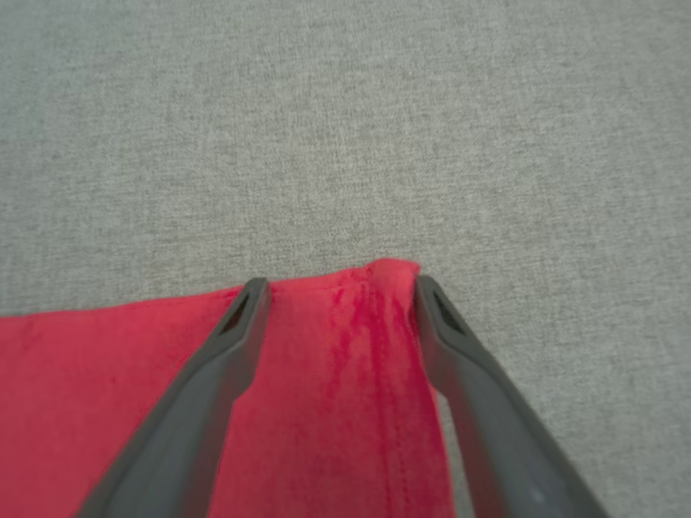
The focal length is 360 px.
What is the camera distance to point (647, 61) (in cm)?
14.3

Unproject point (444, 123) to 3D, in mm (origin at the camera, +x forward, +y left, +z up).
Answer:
(129, -36, 49)

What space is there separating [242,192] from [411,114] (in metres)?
0.067

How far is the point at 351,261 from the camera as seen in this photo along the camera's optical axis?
0.116 m

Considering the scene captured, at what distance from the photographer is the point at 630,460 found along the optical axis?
10.8cm

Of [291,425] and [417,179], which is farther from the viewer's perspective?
[417,179]

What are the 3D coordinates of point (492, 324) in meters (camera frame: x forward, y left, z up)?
(0.114, -0.046, -0.021)

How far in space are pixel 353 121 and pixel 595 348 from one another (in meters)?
0.109

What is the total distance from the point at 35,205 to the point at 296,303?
0.320 ft

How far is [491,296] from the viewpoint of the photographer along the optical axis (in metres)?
0.116

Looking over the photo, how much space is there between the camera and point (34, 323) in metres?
0.105

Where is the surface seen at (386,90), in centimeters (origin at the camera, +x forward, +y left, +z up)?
(13.1, -1.5, 6.2)

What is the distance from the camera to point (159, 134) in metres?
0.123

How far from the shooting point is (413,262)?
117 mm

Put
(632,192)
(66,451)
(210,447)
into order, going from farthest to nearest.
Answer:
(632,192) → (66,451) → (210,447)

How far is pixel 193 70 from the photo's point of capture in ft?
0.426

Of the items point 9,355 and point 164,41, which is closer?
point 9,355

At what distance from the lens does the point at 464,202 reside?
0.402ft

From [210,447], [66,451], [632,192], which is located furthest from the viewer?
[632,192]

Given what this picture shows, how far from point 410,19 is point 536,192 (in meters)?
0.085

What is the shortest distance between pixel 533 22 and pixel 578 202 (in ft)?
0.260

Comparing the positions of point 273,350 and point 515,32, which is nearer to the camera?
point 273,350

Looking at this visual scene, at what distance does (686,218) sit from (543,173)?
0.053 meters
